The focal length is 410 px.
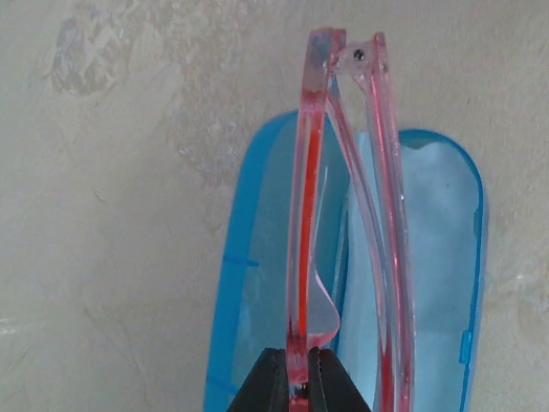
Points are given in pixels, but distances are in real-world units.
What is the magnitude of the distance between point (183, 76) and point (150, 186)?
71mm

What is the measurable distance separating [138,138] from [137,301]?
102 millimetres

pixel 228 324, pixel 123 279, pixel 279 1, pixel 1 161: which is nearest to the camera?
pixel 228 324

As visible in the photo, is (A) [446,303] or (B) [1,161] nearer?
(A) [446,303]

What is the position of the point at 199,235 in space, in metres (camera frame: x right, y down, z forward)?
(-0.043, 0.017, 0.237)

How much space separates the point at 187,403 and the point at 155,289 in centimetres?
6.7

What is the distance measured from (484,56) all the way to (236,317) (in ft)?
0.503

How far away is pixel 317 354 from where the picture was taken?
86 millimetres

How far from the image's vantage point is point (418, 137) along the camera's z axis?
183 mm

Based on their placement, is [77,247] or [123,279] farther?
[77,247]

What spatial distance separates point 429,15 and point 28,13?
0.313 meters

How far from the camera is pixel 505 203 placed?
16.6cm

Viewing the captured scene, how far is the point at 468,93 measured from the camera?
0.179m

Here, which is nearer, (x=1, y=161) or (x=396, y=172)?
(x=396, y=172)

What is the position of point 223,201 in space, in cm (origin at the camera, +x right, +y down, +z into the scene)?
(-2.8, -0.2, 23.2)

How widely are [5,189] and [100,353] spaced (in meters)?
0.160

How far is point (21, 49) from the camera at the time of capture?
339 millimetres

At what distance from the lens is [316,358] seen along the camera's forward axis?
0.085 meters

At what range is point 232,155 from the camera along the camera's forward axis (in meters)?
0.233

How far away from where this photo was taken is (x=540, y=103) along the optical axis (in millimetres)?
165

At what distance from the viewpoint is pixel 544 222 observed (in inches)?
6.25

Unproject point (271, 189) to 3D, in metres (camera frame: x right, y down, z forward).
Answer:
(-0.001, -0.006, 0.140)

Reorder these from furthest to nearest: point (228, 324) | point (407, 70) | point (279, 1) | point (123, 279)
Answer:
1. point (123, 279)
2. point (279, 1)
3. point (407, 70)
4. point (228, 324)
